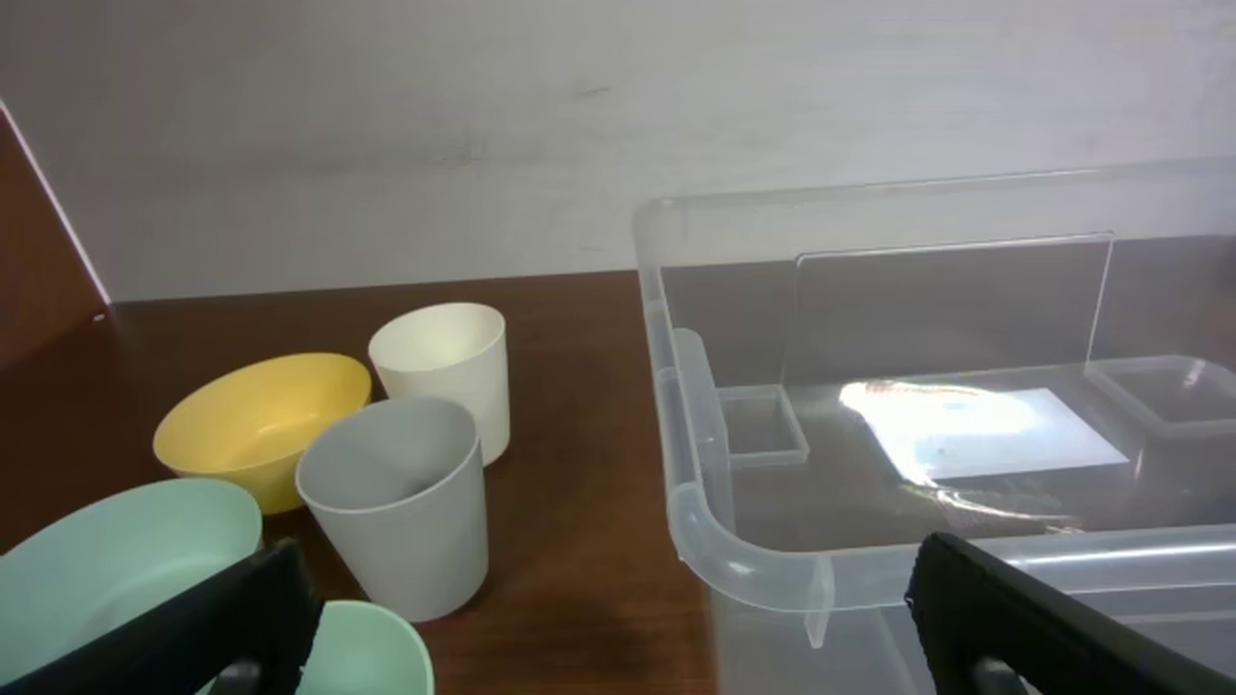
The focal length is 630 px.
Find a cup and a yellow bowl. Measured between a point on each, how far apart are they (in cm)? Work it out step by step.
Cup: at (439, 348), depth: about 37.8 cm
Yellow bowl: at (234, 435), depth: about 39.7 cm
Gap in the image plane: about 14.8 cm
Depth gap = 39.7 - 37.8 = 1.9 cm
Total distance = sqrt(gap in the image plane^2 + depth gap^2) = sqrt(14.8^2 + 1.9^2) = 14.9 cm
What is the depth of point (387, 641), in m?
0.20
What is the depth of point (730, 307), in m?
0.40
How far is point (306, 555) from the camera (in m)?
0.33
